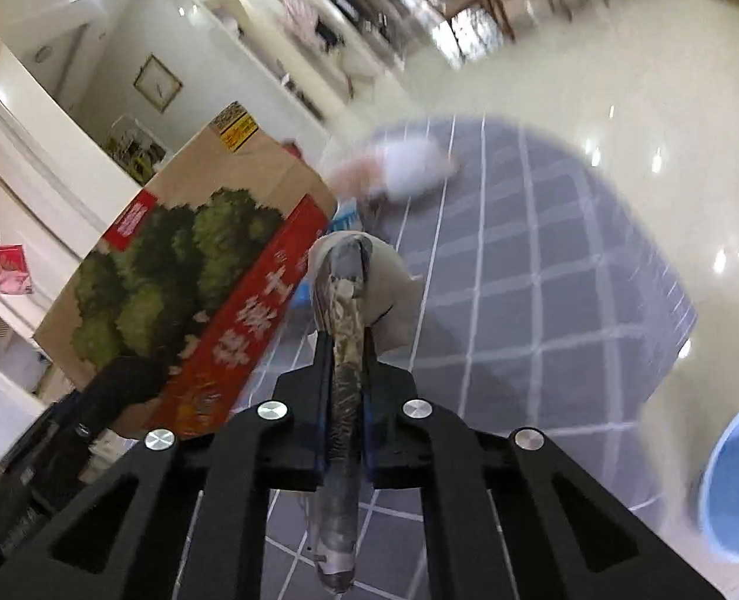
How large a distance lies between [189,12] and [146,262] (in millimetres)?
3592

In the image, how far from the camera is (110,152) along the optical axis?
3134mm

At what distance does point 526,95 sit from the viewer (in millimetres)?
1564

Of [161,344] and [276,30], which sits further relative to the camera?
[276,30]

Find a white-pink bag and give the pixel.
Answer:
(400, 168)

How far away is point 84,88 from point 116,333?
4.41 metres

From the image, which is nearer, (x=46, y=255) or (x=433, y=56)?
(x=46, y=255)

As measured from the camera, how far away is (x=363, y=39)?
374.3 centimetres

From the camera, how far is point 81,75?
226.9cm

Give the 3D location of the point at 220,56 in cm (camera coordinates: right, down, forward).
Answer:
(-128.6, -209.6, 244.1)

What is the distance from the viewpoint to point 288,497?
0.16 meters

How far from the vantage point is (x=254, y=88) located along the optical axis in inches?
106.15

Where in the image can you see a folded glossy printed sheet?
(345,321)

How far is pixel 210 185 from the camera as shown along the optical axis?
14.2 centimetres

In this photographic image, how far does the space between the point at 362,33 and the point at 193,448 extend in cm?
502.9

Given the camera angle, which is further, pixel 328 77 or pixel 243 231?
pixel 328 77

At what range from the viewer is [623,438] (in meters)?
0.10

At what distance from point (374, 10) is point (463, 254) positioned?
17.061 feet

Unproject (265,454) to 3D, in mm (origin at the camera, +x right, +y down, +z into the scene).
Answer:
(-21, 33, 69)
